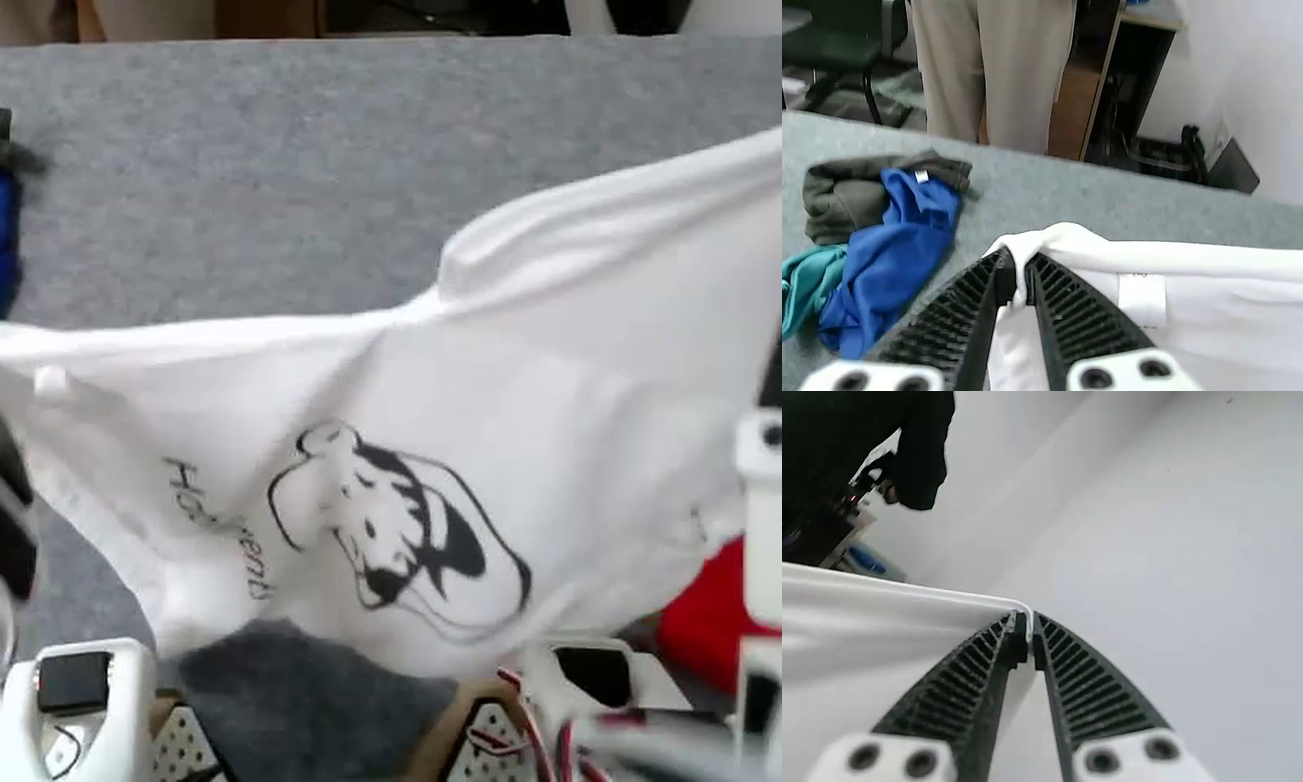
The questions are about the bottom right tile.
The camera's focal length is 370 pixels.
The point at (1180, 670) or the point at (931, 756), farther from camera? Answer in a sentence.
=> Of the point at (1180, 670) and the point at (931, 756), the more remote from the camera is the point at (1180, 670).
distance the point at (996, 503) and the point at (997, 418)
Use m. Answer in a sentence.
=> The straight-line distance between the point at (996, 503) and the point at (997, 418) is 0.335 metres.
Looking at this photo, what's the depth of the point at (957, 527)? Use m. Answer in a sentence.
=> Looking through the camera, the point at (957, 527) is about 1.565 metres away.
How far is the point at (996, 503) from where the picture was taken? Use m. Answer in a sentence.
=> The camera is separated from the point at (996, 503) by 1.585 metres.
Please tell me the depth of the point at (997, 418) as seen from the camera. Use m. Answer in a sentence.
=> In camera coordinates, the point at (997, 418) has a depth of 1.473 metres.
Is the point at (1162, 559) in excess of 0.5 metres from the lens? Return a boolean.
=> True
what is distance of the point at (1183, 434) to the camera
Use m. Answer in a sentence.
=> From the viewpoint of this photo, the point at (1183, 434) is 1.135 metres away.
